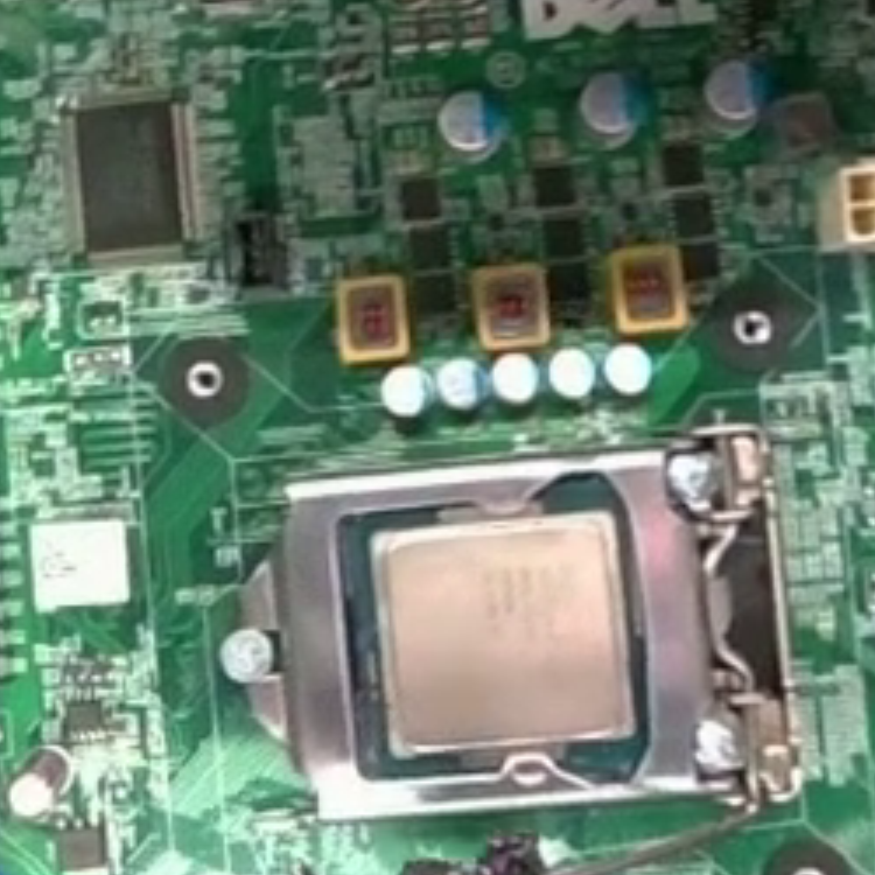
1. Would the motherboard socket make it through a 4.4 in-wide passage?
Yep.
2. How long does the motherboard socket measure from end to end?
2.7 in.
